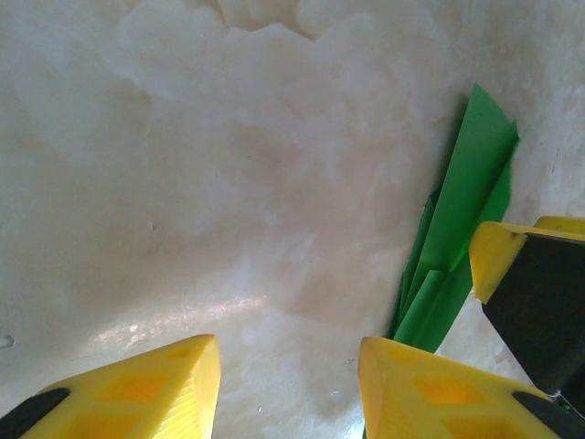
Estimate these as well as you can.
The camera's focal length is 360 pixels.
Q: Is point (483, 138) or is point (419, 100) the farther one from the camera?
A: point (483, 138)
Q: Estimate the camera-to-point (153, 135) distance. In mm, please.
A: 104
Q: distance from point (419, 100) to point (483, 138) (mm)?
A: 65
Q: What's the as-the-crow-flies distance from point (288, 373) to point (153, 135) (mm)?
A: 109
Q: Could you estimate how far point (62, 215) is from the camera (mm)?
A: 95
